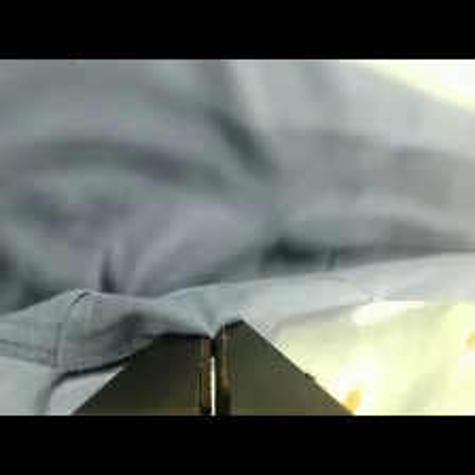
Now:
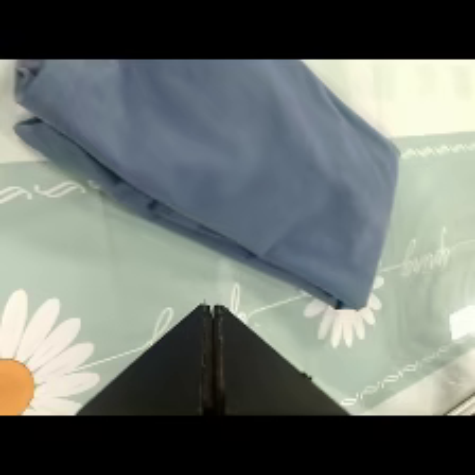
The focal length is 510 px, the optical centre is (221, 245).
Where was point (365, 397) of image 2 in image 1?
out of view
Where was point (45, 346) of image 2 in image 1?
out of view
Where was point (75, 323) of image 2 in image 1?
out of view
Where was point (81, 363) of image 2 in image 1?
out of view
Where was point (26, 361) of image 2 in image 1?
out of view
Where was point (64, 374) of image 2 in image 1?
out of view
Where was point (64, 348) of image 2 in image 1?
out of view
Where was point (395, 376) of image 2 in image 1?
out of view
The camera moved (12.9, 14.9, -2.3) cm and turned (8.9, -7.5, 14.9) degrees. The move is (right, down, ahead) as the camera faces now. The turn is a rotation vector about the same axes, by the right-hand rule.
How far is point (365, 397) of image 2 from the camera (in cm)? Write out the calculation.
Match in image 1: out of view, so can't triangulate
Depth by eye ≈ 49.0 cm
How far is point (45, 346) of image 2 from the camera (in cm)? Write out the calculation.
Match in image 1: out of view, so can't triangulate
Depth by eye ≈ 31.0 cm
